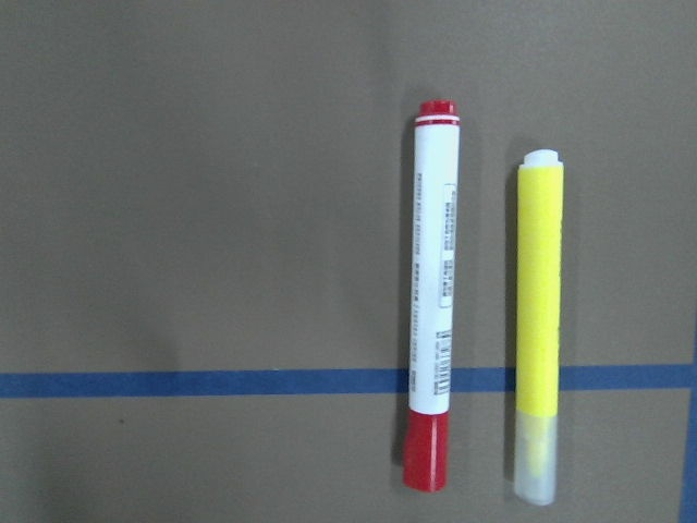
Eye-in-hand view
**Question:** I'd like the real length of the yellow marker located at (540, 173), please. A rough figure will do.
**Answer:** I make the yellow marker located at (540, 173) about 13 cm.

